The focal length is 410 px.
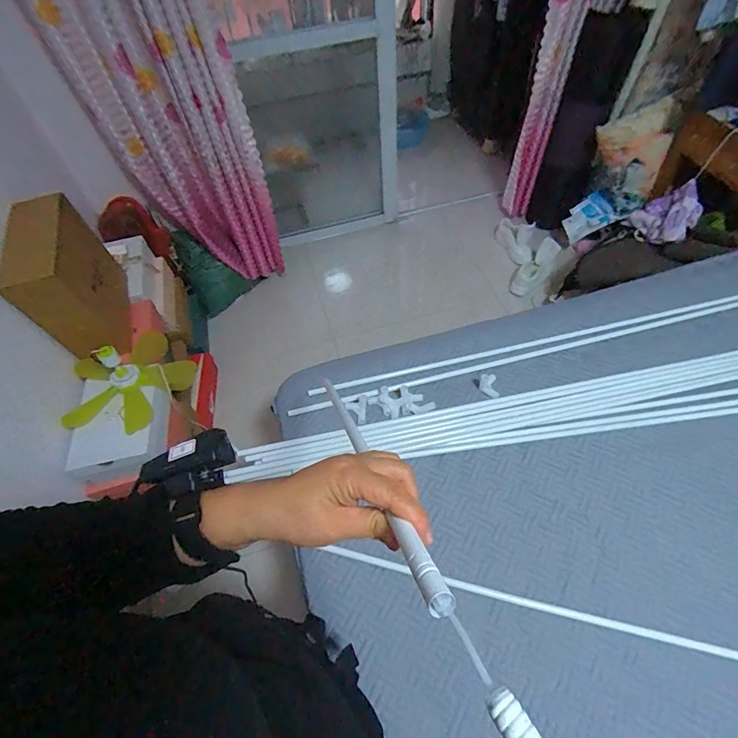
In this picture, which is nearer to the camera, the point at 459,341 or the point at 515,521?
the point at 515,521

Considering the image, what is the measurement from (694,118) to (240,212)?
5.963ft

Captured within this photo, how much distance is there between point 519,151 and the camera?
1.997 metres

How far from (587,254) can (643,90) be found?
694 millimetres

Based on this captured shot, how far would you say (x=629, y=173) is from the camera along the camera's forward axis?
1.761 m

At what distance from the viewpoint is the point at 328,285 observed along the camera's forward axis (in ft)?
7.090

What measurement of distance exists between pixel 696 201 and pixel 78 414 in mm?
2092

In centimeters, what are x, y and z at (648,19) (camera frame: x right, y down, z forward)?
(107.7, -134.6, 158.5)

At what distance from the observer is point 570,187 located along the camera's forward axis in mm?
2029

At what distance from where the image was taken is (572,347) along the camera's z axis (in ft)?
3.554

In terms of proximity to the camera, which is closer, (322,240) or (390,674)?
(390,674)

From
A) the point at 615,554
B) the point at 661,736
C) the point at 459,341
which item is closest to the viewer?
the point at 661,736

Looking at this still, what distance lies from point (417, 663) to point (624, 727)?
338 millimetres

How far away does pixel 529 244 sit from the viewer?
1.972 metres

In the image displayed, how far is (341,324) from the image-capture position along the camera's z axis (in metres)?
2.004

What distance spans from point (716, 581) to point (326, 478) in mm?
884

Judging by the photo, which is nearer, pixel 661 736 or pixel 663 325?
pixel 661 736

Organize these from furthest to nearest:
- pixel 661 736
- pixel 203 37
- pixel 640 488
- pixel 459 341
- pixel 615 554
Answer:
pixel 203 37, pixel 459 341, pixel 640 488, pixel 615 554, pixel 661 736

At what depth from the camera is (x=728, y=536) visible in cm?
81.8

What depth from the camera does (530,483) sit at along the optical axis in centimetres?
90.3

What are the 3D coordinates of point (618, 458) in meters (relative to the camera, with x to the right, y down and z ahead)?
(0.559, 0.199, 0.921)

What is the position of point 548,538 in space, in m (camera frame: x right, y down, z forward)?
(0.364, 0.344, 0.833)

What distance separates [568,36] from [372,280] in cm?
127.7
